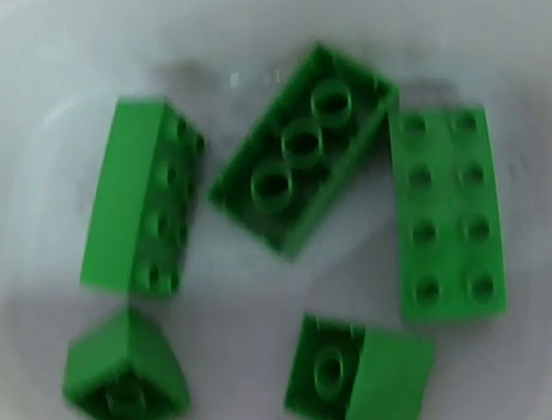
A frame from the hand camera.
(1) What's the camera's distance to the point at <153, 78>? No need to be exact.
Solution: 19 cm
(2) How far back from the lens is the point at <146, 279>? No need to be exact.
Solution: 15 cm
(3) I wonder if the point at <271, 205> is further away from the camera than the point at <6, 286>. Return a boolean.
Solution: false
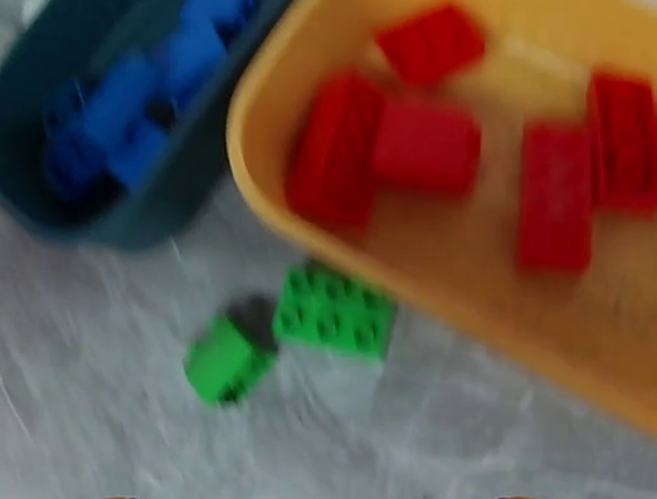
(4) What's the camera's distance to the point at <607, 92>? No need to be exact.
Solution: 21 cm
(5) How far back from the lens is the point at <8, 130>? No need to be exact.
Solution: 27 cm
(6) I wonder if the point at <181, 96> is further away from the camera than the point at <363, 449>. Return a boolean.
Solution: true
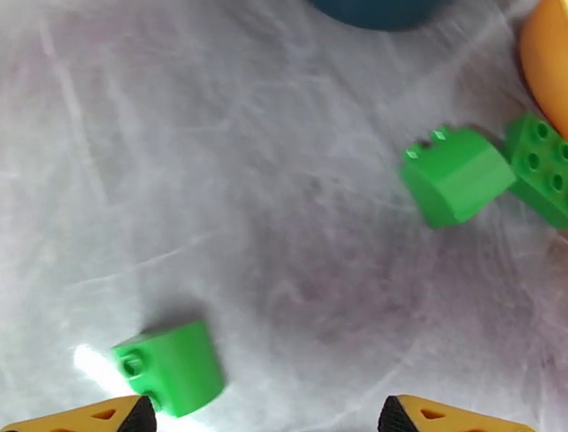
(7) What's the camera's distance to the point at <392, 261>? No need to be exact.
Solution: 16 cm
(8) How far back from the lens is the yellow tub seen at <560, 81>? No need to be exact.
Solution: 13 cm
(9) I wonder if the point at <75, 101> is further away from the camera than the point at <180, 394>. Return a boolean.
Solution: true
